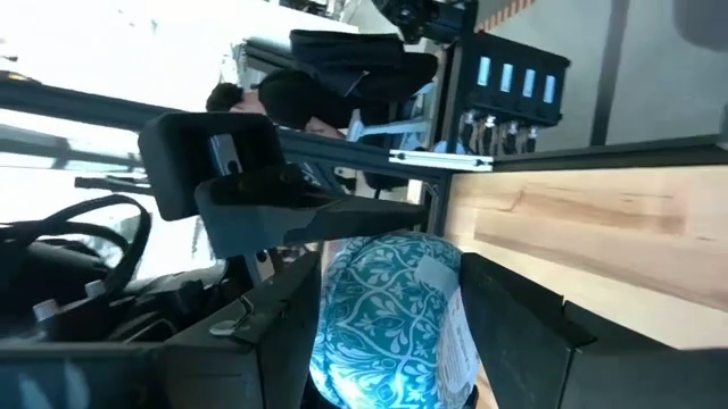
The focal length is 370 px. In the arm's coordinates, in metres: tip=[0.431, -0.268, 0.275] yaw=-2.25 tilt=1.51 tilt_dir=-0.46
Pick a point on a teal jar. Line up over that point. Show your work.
Teal jar: pixel (387, 318)
Spot straight below the gripper: (400, 271)
Gap right in the picture ≈ -0.002 m
Gap up in the picture ≈ -0.016 m
Picture right, in the arm's axes = (cos(yaw), sin(yaw)) = (cos(-2.25), sin(-2.25)) = (-0.628, -0.778)
Picture up, in the arm's axes = (-sin(yaw), cos(yaw)) = (0.778, -0.628)
Move = gap right × picture right + gap up × picture up = -0.002 × (-0.628, -0.778) + (-0.016) × (0.778, -0.628) = (-0.011, 0.012) m
New position = tip + move = (0.431, -0.268) + (-0.011, 0.012) = (0.420, -0.256) m
Length of the move = √((-0.011)² + 0.012²) = 0.016 m
Lined up already (within 0.02 m)? 0.016 < 0.02, so yes
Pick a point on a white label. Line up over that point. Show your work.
White label: pixel (447, 289)
Spot straight below the gripper: (400, 271)
Gap right in the picture ≈ 0.005 m
Gap up in the picture ≈ -0.008 m
Picture right, in the arm's axes = (cos(yaw), sin(yaw)) = (cos(-2.25), sin(-2.25)) = (-0.628, -0.778)
Picture up, in the arm's axes = (-sin(yaw), cos(yaw)) = (0.778, -0.628)
Move = gap right × picture right + gap up × picture up = 0.005 × (-0.628, -0.778) + (-0.008) × (0.778, -0.628) = (-0.009, 0.001) m
New position = tip + move = (0.431, -0.268) + (-0.009, 0.001) = (0.422, -0.267) m
Length of the move = √((-0.009)² + 0.001²) = 0.009 m
Lined up already (within 0.02 m)? 0.009 < 0.02, so yes
